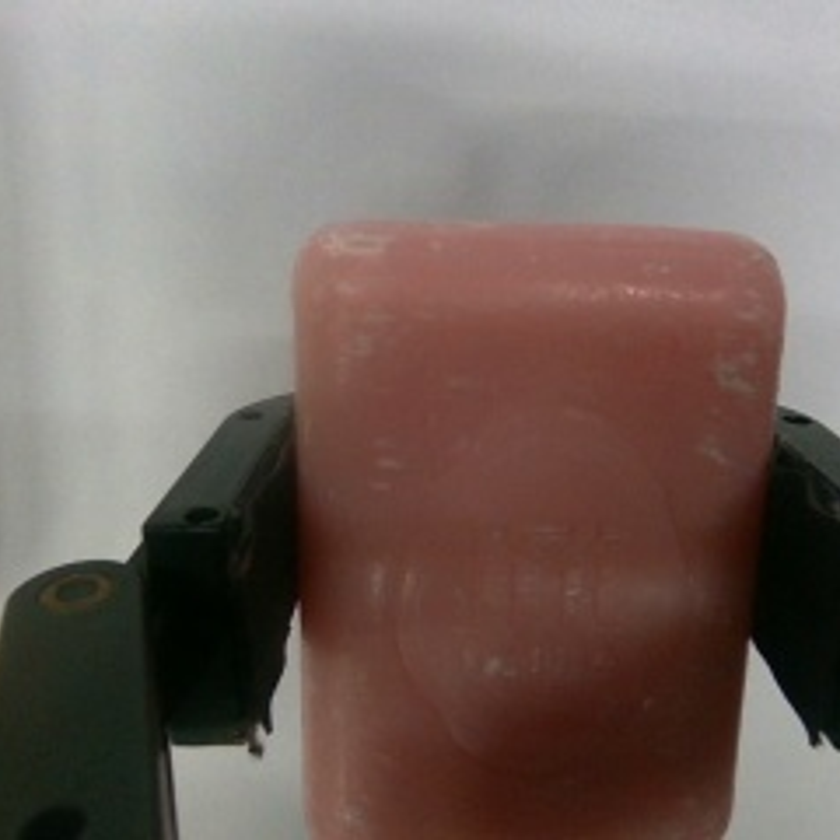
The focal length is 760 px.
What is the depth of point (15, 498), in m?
0.145
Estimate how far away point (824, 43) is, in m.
0.137
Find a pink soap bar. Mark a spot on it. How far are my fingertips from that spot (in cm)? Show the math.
Where the fingertips would meet: pixel (496, 463), depth: about 11.2 cm
Pink soap bar: pixel (537, 362), depth: about 6.6 cm
Ahead = object depth - fingertip depth = 6.6 - 11.2 = -4.6 cm
Right of the fingertips: about 0.0 cm
Down from the fingertips: about -1.2 cm
Straight-line distance = sqrt(ahead^2 + right^2 + down^2) = sqrt((-4.6)^2 + 0.0^2 + (-1.2)^2) = 4.8 cm
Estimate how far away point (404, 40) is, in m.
0.132
